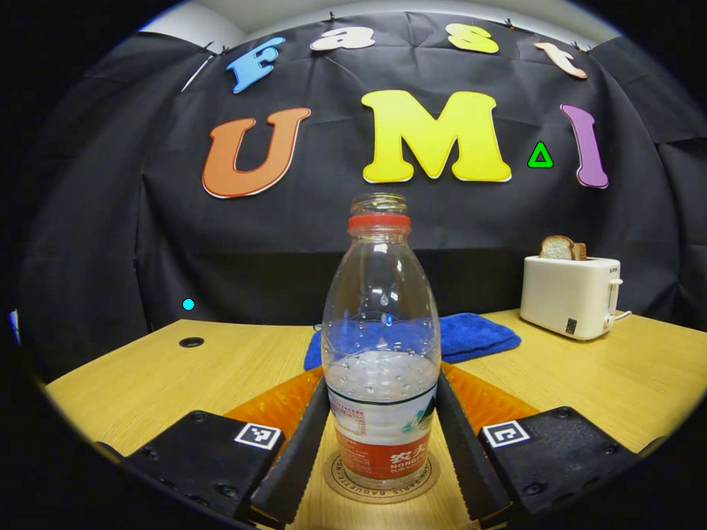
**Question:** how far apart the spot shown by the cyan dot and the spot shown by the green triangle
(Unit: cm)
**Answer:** About 99.8 cm

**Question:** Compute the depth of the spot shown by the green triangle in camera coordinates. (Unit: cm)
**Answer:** About 43.4 cm

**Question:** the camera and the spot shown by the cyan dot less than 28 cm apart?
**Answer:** No

